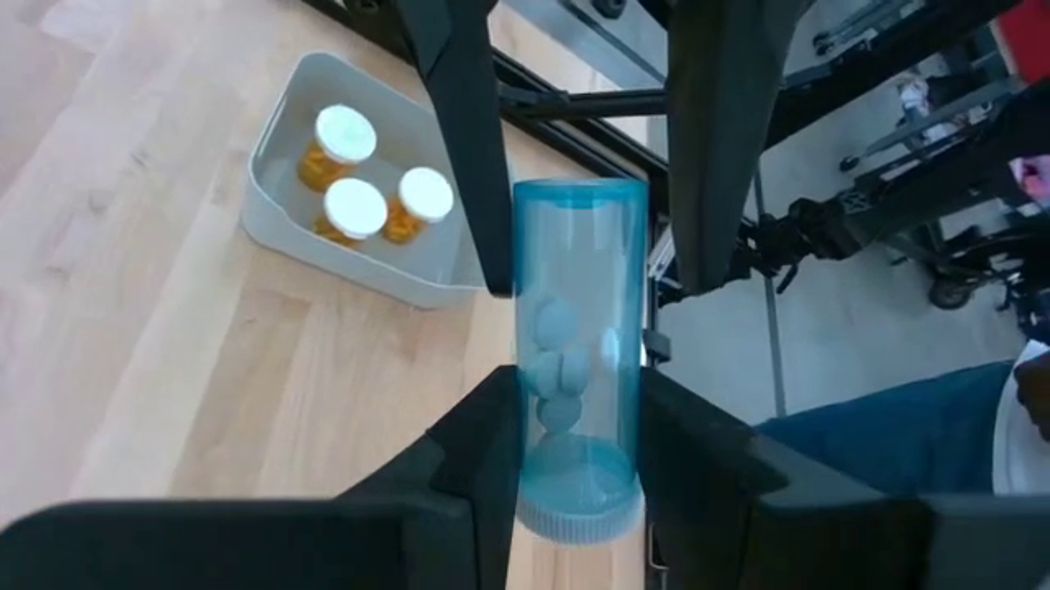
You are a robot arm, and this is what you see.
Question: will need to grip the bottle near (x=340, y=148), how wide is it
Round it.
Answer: 0.04 m.

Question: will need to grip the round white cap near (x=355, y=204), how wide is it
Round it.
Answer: 0.05 m.

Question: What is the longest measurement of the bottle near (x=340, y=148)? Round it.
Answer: 0.07 m.

